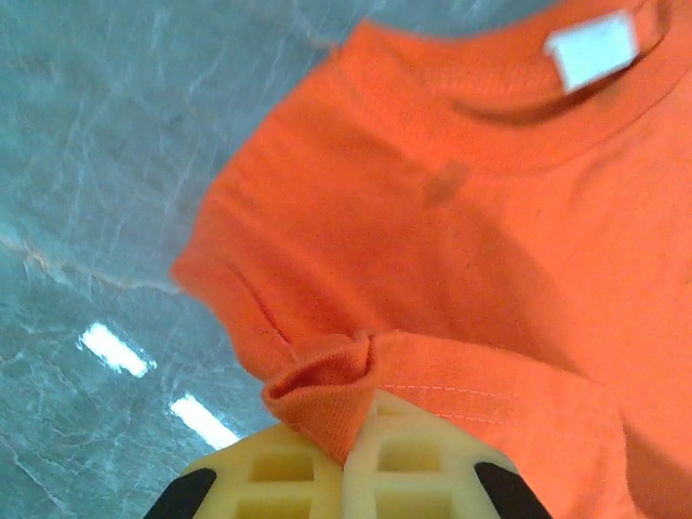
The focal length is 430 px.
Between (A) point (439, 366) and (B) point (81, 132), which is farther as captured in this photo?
(B) point (81, 132)

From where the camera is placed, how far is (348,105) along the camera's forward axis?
16.7 cm

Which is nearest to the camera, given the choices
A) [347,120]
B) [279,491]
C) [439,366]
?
[279,491]

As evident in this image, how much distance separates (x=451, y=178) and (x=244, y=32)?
0.104m

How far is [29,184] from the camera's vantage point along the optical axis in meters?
0.167

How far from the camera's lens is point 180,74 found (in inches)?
6.74

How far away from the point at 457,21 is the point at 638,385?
0.591 feet

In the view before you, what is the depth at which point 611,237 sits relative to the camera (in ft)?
0.601

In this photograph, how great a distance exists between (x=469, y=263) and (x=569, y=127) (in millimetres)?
71

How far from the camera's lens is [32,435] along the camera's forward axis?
0.173 metres

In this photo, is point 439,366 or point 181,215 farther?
point 181,215

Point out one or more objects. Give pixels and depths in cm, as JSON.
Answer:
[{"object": "collar", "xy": [508, 92], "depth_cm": 17.2}, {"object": "white label", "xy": [590, 48], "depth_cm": 17.2}]

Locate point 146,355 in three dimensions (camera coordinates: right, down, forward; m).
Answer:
(-0.081, 0.040, 0.177)

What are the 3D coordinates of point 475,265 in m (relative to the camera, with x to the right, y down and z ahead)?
(0.056, 0.002, 0.178)

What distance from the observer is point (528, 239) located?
0.585 ft

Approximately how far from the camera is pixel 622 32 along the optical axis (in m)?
0.174

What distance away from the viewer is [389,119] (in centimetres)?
16.9
